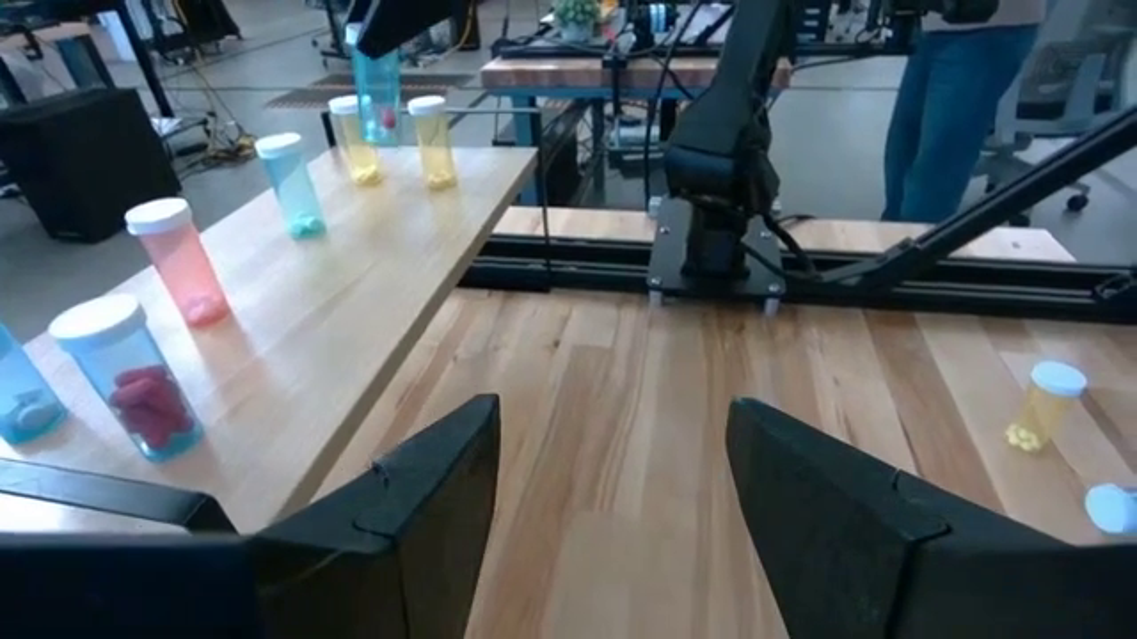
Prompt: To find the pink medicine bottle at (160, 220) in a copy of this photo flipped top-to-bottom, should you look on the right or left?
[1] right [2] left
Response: 2

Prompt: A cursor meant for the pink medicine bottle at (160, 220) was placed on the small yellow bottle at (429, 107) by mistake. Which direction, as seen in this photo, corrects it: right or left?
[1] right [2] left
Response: 2

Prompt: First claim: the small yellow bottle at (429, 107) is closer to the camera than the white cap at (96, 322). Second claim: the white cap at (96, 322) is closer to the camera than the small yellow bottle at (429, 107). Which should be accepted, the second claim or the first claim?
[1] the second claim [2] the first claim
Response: 1

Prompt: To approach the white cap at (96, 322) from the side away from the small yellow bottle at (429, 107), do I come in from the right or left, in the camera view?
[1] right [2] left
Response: 2

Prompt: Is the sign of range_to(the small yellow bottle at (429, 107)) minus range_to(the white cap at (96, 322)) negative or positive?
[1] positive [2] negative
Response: 1

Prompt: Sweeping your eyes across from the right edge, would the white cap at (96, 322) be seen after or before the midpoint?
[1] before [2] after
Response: 2

